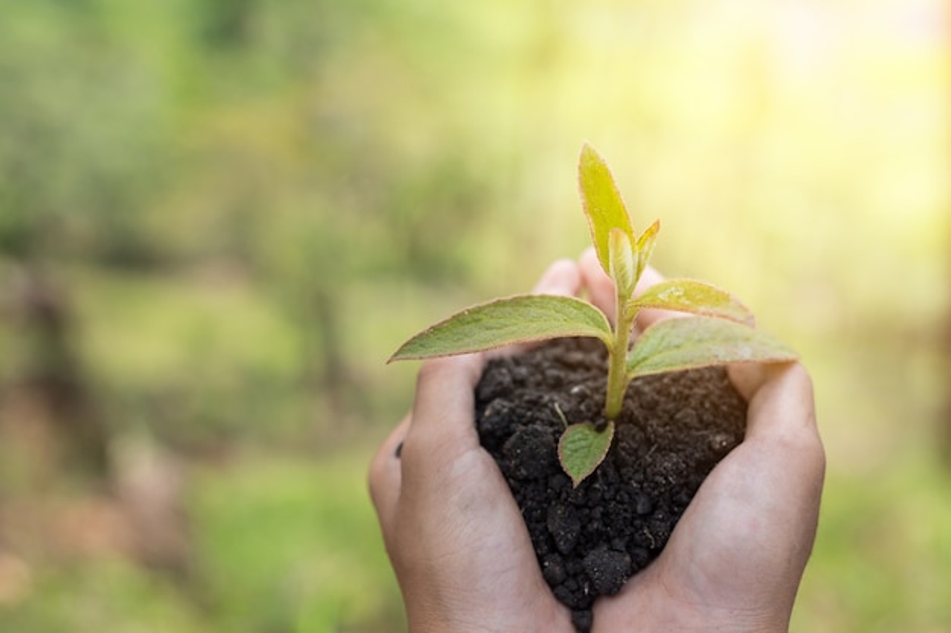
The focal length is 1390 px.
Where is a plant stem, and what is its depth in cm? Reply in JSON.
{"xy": [619, 359], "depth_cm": 45.9}
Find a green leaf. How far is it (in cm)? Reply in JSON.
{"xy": [508, 325], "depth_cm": 43.7}
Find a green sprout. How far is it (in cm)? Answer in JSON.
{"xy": [582, 318], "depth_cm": 44.9}
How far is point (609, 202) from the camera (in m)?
0.45
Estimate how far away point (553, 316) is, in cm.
44.5
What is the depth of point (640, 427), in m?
0.48
